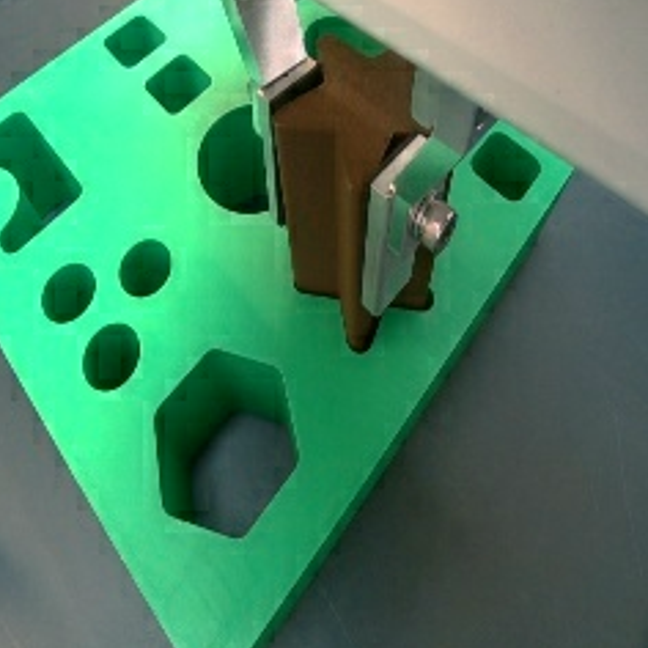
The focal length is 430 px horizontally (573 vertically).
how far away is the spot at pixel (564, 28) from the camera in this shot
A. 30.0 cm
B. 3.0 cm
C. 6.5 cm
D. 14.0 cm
C

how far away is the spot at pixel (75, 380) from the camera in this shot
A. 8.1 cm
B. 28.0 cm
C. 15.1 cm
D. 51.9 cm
C

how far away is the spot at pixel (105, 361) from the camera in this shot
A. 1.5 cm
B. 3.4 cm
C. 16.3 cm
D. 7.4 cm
C

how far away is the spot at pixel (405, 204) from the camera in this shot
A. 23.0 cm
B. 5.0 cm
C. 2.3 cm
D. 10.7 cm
D

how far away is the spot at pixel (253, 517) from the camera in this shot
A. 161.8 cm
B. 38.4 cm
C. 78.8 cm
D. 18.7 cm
D

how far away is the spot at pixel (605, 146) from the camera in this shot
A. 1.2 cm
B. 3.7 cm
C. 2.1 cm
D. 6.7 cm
D

